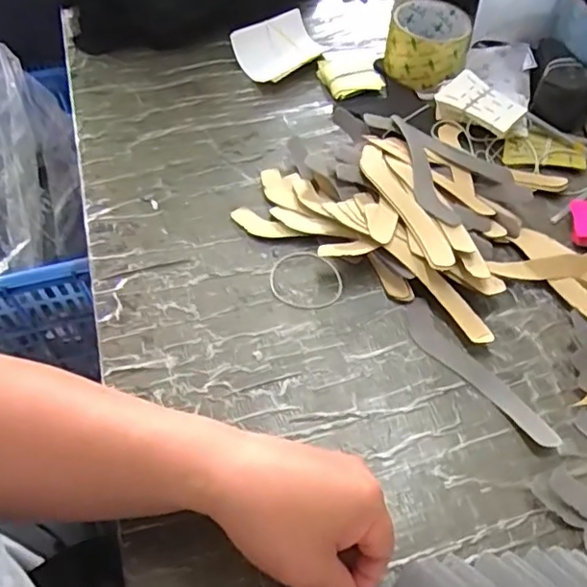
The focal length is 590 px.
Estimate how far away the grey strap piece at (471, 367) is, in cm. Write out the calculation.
Opposite edges: (405, 306), (549, 448)
Actual size ~ 15.5 cm
Apparent size = sqrt((549 - 405)**2 + (448 - 306)**2) = 202 px
Distance from the camera = focal length * actual size / apparent size = 590 * 15.5 / 202 = 45.3 cm
